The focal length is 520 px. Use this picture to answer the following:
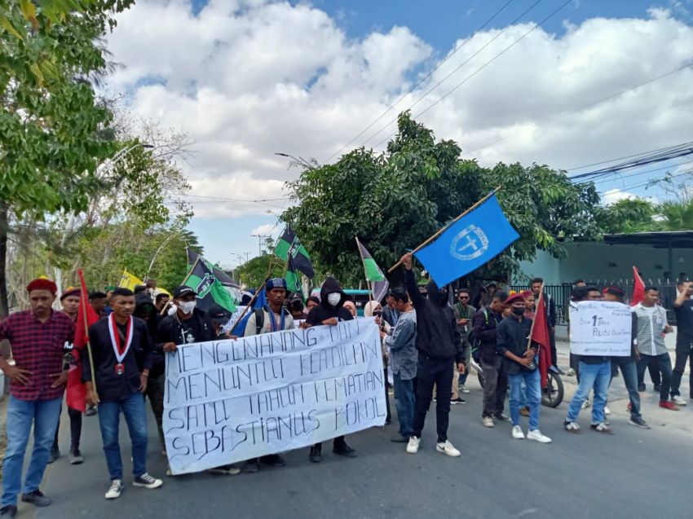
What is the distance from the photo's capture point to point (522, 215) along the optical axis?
509 inches

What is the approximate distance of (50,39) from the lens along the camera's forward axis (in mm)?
5660

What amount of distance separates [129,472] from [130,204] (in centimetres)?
1404

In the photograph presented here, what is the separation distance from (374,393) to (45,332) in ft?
11.2

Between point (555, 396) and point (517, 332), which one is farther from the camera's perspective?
point (555, 396)

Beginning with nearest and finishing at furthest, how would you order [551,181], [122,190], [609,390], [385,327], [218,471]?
[218,471] < [385,327] < [609,390] < [551,181] < [122,190]

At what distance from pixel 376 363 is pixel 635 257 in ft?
55.7

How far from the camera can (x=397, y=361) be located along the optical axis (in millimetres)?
5961

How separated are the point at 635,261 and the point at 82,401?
65.0ft

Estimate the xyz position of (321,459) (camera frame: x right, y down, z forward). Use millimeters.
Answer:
(-255, 2060, 5379)

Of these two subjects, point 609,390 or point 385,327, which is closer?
point 385,327

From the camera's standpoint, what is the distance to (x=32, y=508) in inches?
169

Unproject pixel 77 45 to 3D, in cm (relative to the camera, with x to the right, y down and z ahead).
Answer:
(-335, -267, 652)

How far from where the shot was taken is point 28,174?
16.9ft

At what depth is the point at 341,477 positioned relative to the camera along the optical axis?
4.88m

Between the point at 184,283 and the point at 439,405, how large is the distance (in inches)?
137

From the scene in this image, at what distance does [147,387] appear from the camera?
5.21 meters

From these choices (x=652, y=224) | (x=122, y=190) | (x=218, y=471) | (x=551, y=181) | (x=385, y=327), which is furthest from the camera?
(x=652, y=224)

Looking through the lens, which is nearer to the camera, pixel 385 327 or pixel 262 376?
pixel 262 376

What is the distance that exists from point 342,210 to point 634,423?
8699 millimetres

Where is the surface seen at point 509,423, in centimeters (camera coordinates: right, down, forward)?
(210, 210, 673)

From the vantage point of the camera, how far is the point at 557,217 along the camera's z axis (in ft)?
47.8

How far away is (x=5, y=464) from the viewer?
4.12m
